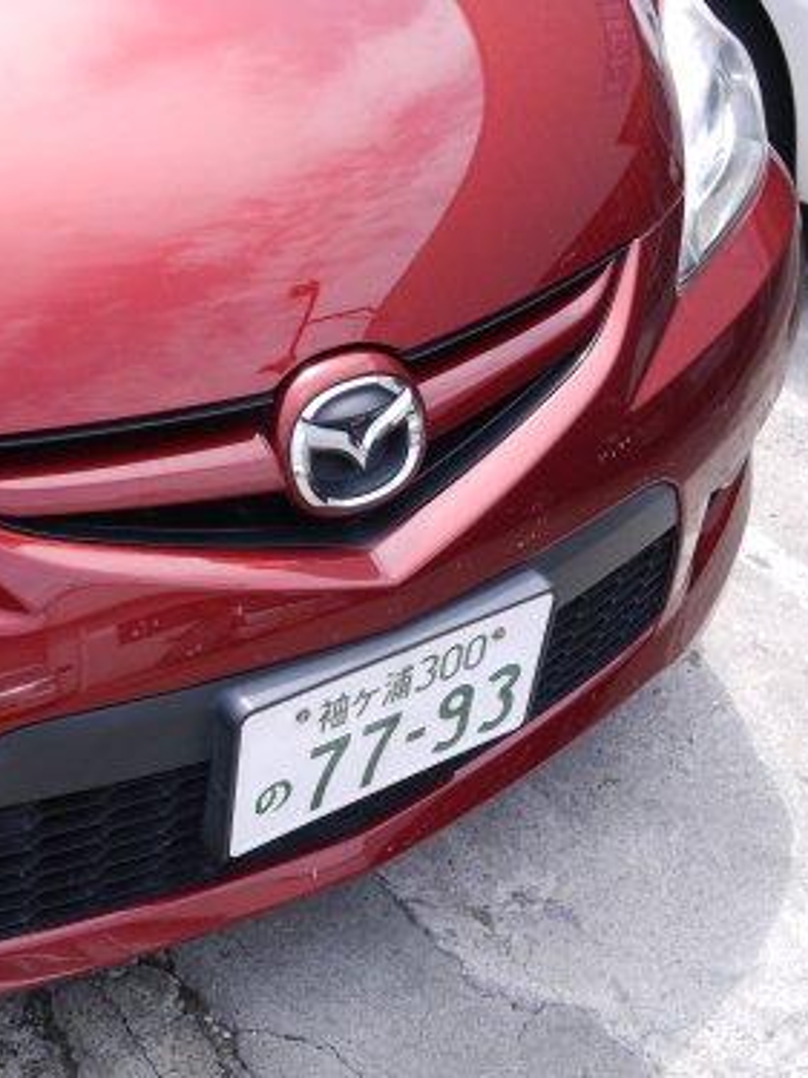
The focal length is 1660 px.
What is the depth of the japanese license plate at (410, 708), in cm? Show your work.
Opposite edges: (228, 855), (551, 593)
Physical span: about 36.1 cm
Apparent span = sqrt((551 - 228)^2 + (855 - 593)^2) = 416 px
Distance = focal length * physical span / apparent span = 1660 * 36.1 / 416 = 144.1 cm
